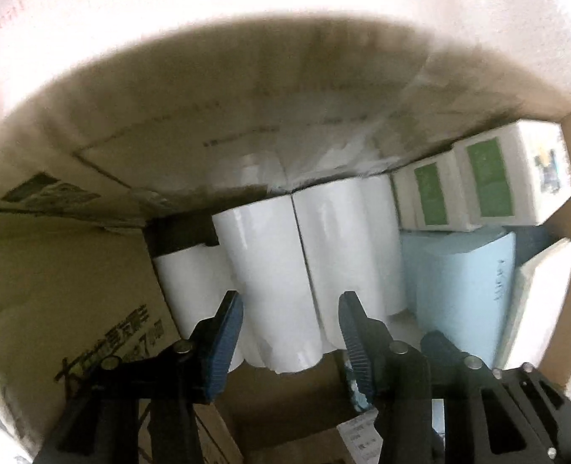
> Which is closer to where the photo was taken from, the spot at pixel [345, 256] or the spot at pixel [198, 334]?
The spot at pixel [198, 334].
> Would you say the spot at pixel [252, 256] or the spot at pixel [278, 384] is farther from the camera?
The spot at pixel [278, 384].
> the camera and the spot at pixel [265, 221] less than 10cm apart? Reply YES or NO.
NO.
